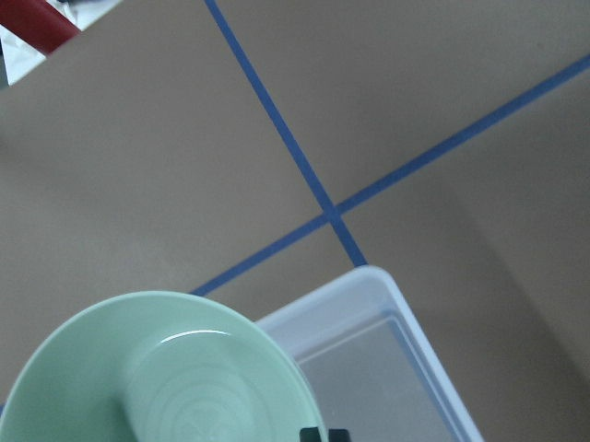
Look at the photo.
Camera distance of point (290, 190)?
Roughly 39.3 centimetres.
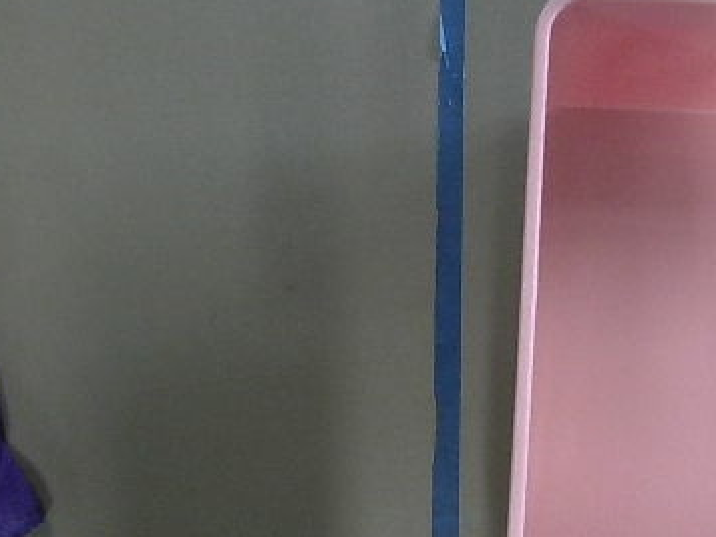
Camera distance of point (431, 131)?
Roughly 37.0 centimetres.
